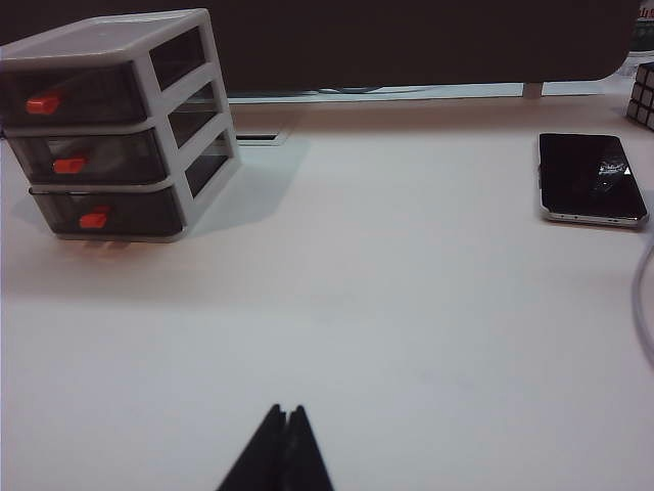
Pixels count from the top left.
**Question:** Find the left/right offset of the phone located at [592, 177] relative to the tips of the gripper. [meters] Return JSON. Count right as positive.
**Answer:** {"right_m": 0.232}

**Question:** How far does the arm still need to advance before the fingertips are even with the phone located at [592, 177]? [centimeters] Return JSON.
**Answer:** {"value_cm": 32.7}

